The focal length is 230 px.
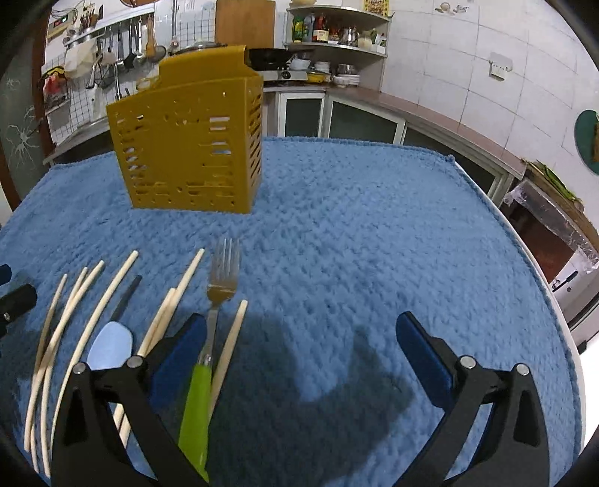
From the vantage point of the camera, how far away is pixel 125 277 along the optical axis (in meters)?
0.154

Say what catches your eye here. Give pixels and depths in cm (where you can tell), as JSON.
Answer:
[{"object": "blue cloth", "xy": [374, 232], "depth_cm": 21.8}, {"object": "green-handled fork", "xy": [209, 355], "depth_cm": 12.3}, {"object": "yellow slotted utensil holder", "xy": [191, 147], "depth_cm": 17.3}, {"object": "pale blue spoon", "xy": [111, 346]}]

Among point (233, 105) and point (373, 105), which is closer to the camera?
point (233, 105)

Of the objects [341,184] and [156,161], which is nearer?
[156,161]

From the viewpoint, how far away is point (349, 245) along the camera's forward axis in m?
0.202

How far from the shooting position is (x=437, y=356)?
0.223 feet

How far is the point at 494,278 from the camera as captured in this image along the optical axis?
185mm

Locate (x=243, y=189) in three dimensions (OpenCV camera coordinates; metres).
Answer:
(-0.053, -0.052, 0.205)

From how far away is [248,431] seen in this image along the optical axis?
9.5 cm

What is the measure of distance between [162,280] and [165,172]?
10.6 cm

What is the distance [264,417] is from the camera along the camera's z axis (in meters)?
0.102

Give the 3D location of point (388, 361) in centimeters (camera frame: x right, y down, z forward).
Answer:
(5.8, 7.6, 13.0)

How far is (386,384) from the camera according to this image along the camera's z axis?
118 millimetres

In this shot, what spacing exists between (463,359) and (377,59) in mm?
1912

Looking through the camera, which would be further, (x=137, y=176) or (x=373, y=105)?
(x=373, y=105)

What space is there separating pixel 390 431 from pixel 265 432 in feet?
0.241

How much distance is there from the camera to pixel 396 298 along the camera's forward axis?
0.542 ft

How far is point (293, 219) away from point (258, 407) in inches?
6.46
